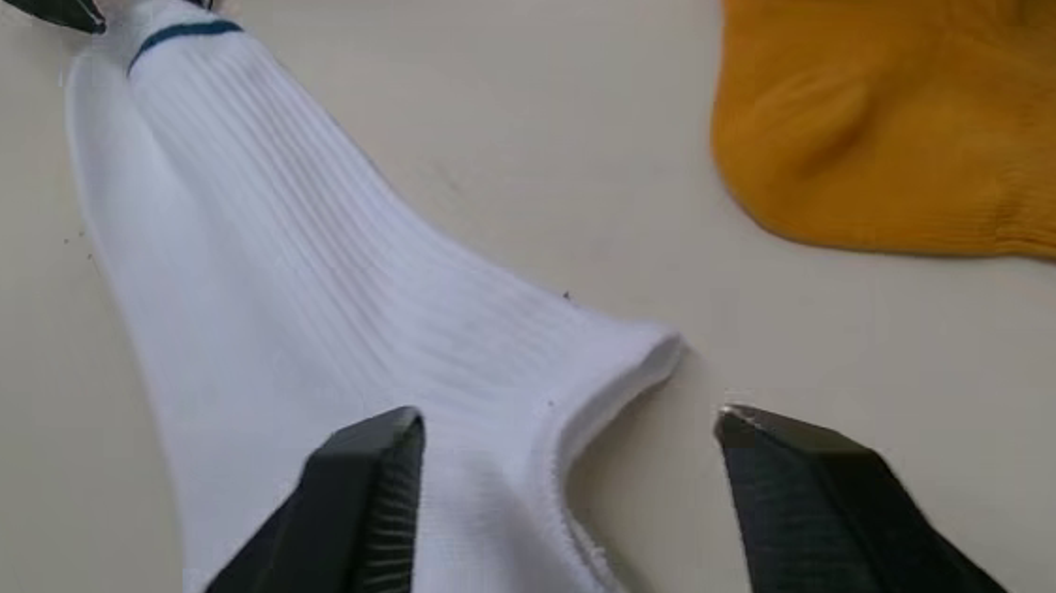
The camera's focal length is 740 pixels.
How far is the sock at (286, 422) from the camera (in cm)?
15.2
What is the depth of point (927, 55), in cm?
15.0
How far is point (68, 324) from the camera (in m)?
0.18
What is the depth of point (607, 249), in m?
0.15
